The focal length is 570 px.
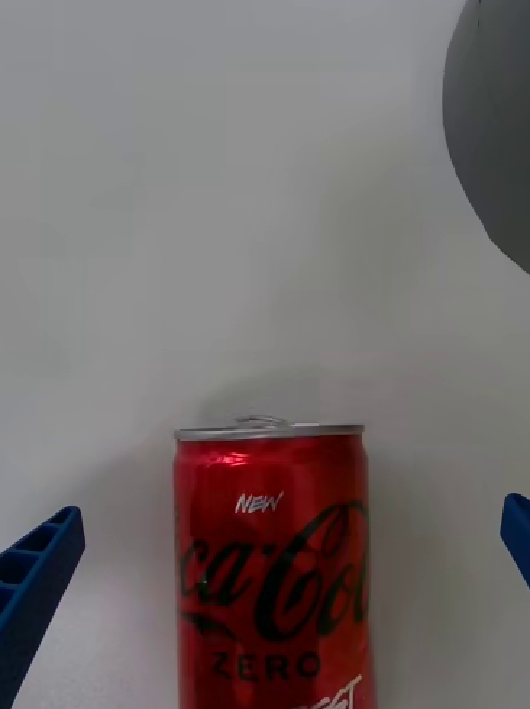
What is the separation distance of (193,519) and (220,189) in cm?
11.0

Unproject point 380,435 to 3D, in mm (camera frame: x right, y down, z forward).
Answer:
(38, 27, 186)

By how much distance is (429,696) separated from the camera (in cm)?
17.8

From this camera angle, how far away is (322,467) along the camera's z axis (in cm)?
13.4

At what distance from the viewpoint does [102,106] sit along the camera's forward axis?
191mm

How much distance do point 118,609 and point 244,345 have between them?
0.089 m

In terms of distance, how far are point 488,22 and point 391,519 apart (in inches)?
6.05

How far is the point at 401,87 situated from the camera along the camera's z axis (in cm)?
20.2

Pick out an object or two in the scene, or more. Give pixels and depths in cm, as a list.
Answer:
- red can [274, 612]: 12.7 cm

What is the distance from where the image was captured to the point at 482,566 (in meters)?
0.184

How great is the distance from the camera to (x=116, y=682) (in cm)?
17.1

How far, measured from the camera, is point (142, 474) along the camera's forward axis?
0.178m

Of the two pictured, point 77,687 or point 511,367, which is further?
point 511,367

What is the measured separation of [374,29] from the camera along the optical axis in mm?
204

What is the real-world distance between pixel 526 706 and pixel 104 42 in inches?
10.32

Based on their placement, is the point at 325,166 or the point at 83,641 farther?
the point at 325,166

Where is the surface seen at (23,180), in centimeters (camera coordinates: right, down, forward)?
(-7.8, -5.6, 18.6)
